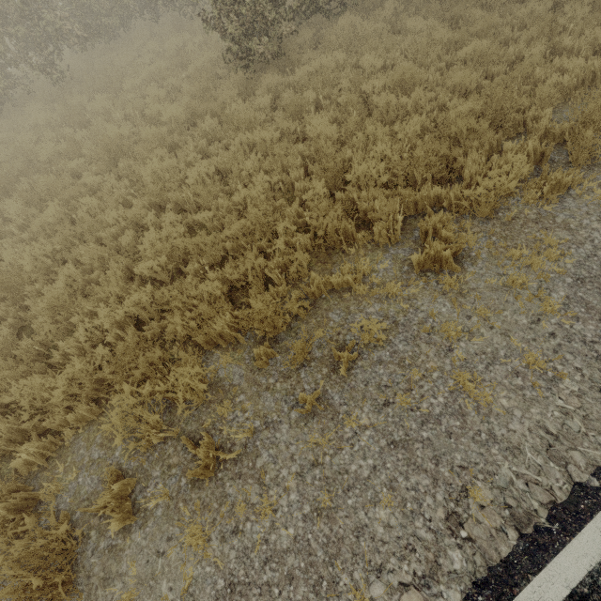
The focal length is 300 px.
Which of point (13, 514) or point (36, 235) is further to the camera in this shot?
point (36, 235)

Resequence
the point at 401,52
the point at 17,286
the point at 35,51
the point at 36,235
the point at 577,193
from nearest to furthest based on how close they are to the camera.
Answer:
the point at 577,193, the point at 17,286, the point at 36,235, the point at 401,52, the point at 35,51

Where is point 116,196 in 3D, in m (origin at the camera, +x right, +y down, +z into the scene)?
(-4.01, -2.27, 6.56)

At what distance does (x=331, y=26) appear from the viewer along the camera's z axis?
9.59 meters

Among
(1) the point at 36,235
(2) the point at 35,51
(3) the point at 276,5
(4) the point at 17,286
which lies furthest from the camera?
(2) the point at 35,51

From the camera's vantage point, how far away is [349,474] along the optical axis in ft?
9.98

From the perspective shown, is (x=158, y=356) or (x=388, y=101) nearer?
(x=158, y=356)

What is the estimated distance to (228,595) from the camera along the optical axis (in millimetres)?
2734

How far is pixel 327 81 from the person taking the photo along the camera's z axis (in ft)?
23.9

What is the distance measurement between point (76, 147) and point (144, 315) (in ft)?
22.7

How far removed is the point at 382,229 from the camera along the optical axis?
179 inches

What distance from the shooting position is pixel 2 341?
16.5 ft

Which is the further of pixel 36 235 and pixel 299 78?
pixel 299 78

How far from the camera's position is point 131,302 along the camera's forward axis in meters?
4.46

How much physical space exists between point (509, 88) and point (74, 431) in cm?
916

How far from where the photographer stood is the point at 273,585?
2.71 meters

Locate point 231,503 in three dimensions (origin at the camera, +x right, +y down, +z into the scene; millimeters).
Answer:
(-718, 2114, 3125)

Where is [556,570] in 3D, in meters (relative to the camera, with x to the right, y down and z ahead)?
(1.95, 2.06, 2.29)

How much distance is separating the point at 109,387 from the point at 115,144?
22.0 feet

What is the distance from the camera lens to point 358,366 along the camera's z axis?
3623 mm

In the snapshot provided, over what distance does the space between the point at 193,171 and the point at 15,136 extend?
872 cm

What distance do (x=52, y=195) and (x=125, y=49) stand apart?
10046mm

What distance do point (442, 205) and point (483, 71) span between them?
441cm
